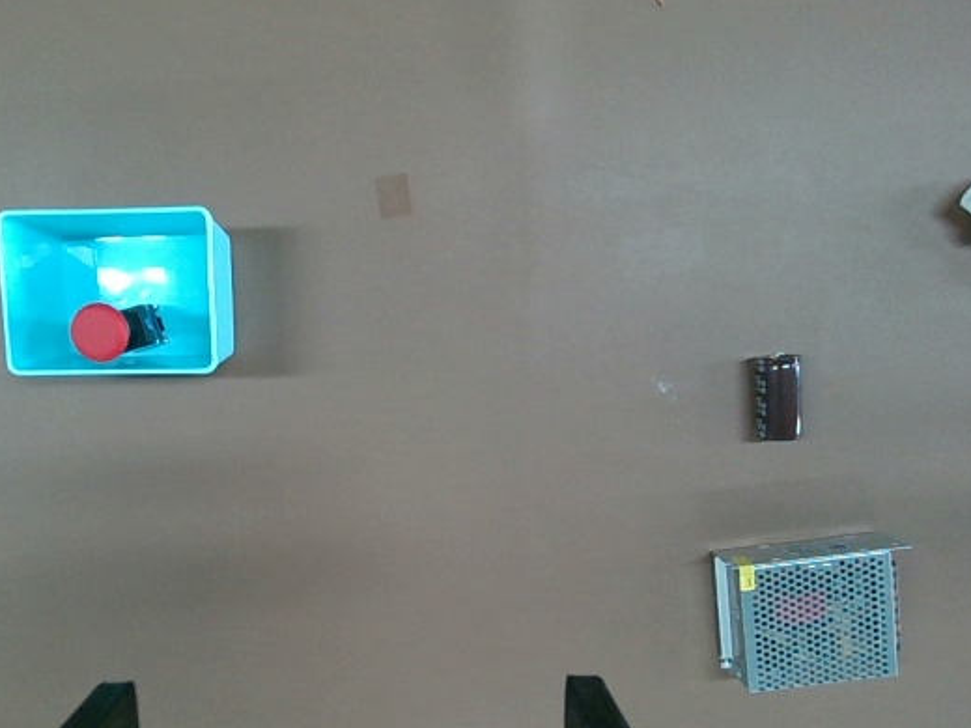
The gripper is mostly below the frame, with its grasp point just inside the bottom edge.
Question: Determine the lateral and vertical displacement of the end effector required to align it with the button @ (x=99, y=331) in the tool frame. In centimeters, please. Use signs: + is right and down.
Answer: (-18.6, -9.4)

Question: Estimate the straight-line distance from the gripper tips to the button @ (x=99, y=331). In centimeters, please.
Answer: 37.7

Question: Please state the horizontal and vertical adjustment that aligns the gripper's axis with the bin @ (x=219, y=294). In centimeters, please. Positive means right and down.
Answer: (-11.3, -12.0)

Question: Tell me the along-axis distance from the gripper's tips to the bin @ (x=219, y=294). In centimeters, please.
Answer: 33.5

